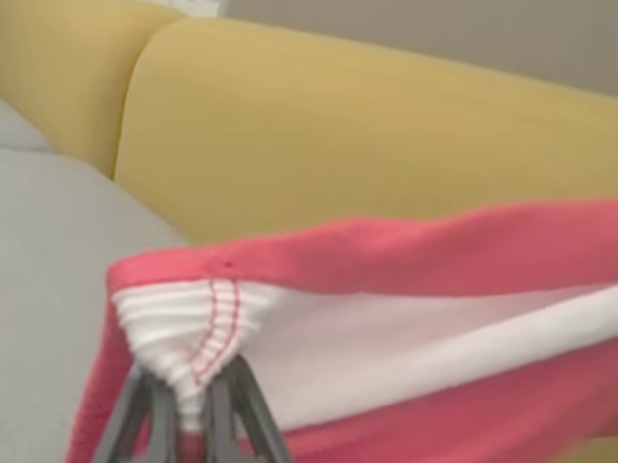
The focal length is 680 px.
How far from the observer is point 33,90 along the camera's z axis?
5.961 feet

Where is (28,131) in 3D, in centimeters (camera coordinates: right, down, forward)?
(-64.8, -23.6, 151.6)

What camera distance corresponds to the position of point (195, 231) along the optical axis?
1.162 metres

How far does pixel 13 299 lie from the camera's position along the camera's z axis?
0.659m

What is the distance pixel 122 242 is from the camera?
90.8 centimetres

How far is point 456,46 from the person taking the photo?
1.138 meters

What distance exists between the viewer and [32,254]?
78.4 centimetres

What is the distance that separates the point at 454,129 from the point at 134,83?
80.9cm

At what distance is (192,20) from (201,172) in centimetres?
36.1

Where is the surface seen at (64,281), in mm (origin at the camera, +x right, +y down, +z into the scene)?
(-277, 55, 736)

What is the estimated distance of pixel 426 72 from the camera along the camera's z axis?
0.885m

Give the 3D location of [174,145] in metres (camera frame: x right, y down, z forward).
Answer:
(-0.245, -0.157, 1.237)

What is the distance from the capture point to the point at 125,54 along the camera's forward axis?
143.8 cm

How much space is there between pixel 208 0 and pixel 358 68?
0.971 metres

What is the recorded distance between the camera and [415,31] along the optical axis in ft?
3.961

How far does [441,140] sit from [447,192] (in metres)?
0.062
